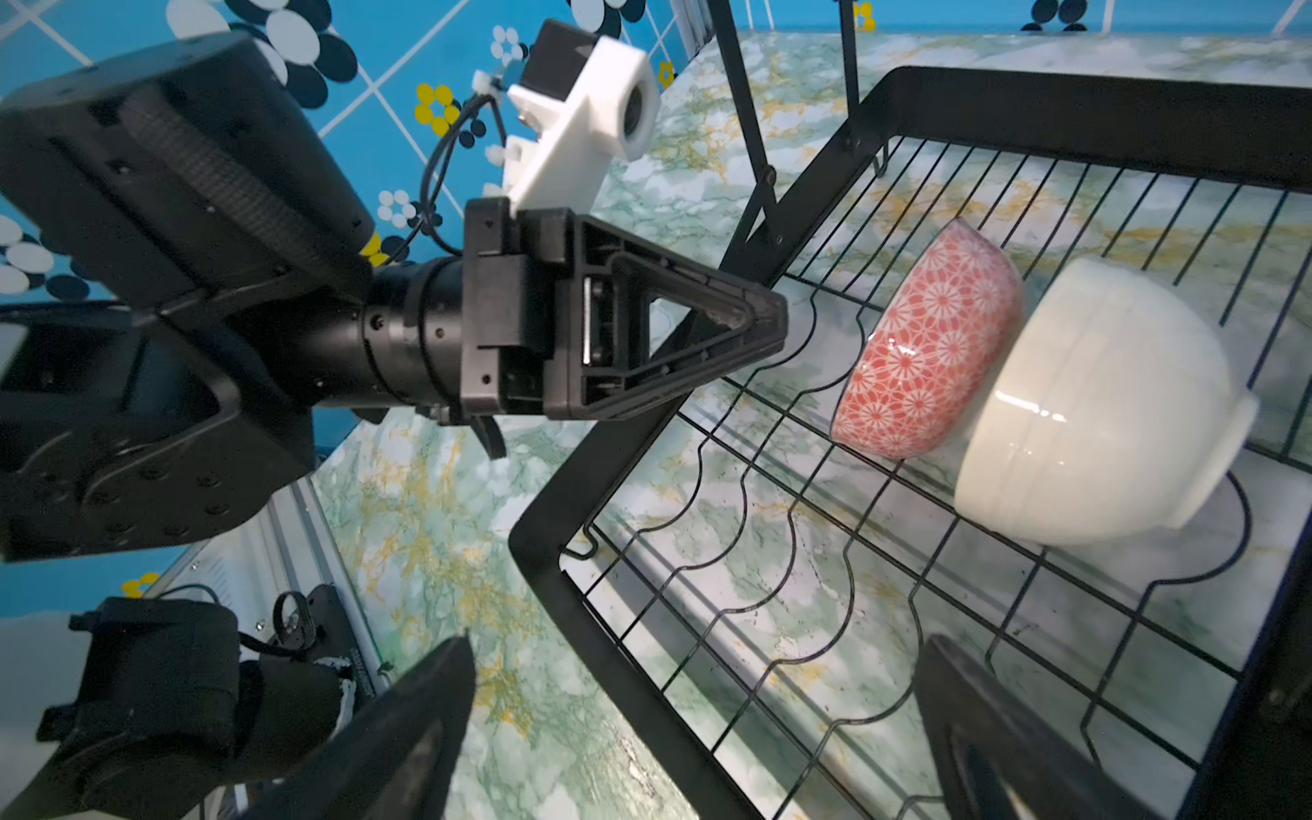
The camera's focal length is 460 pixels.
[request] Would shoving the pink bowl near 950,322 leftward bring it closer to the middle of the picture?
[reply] yes
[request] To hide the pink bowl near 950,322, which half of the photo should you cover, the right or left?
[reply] right
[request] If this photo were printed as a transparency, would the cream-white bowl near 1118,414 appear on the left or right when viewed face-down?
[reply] left
